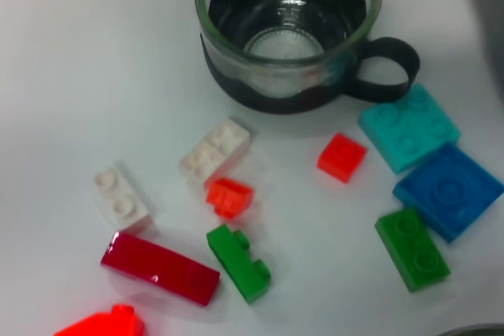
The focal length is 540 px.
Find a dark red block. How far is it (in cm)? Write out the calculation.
Position in the image: (130, 254)
Edge pixels: (108, 246), (214, 289)
Size in the image = √((214 - 108)² + (289 - 246)²) = 114 px
True size ≈ 4.6 cm
Depth = focal length · true size / size in the image = 540 · 4.6 / 114 = 21.8 cm
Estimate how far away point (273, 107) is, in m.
0.24
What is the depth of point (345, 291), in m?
0.22
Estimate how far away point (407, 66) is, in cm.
24.7
